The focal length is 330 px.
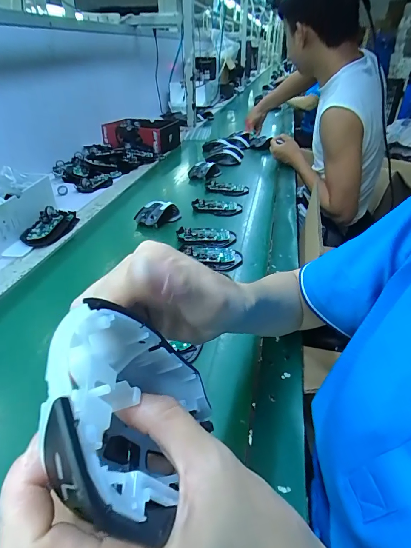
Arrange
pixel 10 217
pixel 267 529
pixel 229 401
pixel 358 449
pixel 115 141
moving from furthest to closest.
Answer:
pixel 115 141
pixel 10 217
pixel 229 401
pixel 358 449
pixel 267 529

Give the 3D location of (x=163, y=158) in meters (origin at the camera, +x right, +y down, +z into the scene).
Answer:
(-0.146, -0.401, 1.137)

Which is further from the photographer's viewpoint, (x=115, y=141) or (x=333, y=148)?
(x=115, y=141)

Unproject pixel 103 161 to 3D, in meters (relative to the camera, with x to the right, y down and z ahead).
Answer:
(-0.308, -0.337, 0.990)

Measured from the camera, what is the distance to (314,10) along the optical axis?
0.812 metres

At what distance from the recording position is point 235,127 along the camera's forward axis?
7.195ft

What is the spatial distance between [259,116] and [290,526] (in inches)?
55.00

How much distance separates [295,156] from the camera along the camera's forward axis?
3.331 ft

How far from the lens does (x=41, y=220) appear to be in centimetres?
67.2

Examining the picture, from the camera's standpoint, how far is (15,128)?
1.202 m

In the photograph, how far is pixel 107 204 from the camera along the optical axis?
804 millimetres

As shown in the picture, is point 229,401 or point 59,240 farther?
point 59,240

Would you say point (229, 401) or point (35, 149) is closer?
point (229, 401)

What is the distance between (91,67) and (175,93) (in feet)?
2.393

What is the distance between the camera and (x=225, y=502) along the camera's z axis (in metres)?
0.121

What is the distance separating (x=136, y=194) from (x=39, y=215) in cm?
26.3

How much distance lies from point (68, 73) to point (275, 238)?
3.030ft

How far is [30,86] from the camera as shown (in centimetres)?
102.5

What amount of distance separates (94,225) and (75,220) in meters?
0.049

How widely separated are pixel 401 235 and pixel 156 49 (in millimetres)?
1666

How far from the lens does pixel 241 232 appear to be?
67.2 centimetres

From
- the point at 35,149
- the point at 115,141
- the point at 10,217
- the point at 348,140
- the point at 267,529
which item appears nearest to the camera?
the point at 267,529

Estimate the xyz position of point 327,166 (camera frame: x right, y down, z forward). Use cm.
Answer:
(32.5, -28.6, 87.7)
